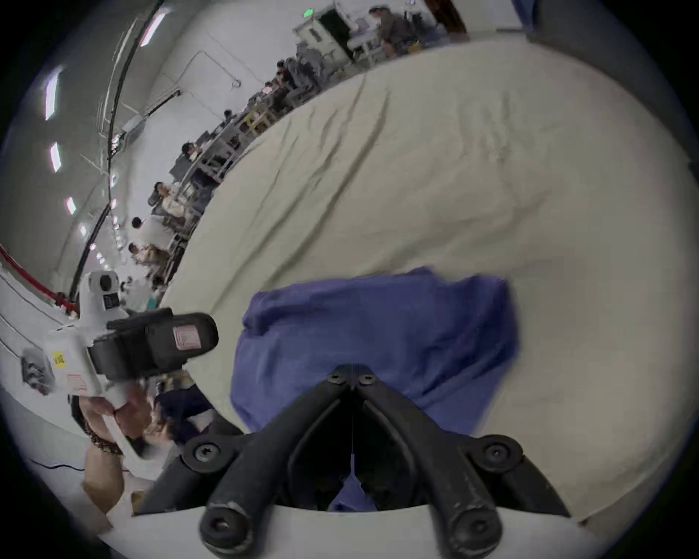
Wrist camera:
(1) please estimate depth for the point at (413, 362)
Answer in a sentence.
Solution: The point at (413, 362) is at a depth of 158 millimetres.
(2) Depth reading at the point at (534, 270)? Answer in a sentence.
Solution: From the viewpoint of this photo, the point at (534, 270) is 133 millimetres away.
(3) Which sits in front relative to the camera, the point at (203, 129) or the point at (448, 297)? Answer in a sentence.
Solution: When the point at (203, 129) and the point at (448, 297) are compared by distance to the camera, the closer is the point at (448, 297).
